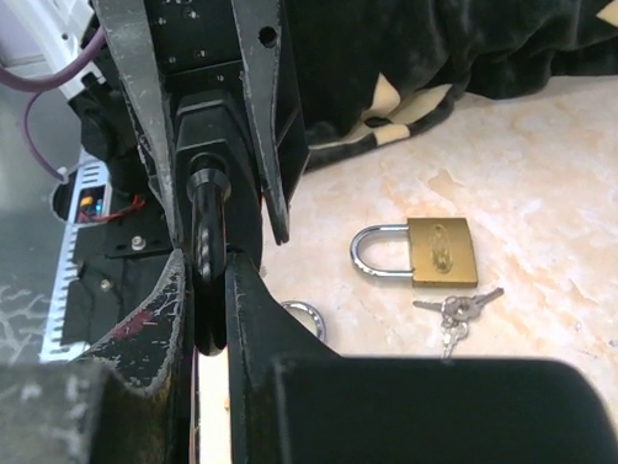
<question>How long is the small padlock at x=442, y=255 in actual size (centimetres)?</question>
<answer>9.9</answer>
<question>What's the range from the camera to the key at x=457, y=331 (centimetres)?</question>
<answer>40.9</answer>
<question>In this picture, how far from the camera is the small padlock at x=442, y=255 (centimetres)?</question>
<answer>44.1</answer>
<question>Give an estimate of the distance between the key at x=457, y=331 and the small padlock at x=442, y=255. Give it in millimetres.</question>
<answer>64</answer>
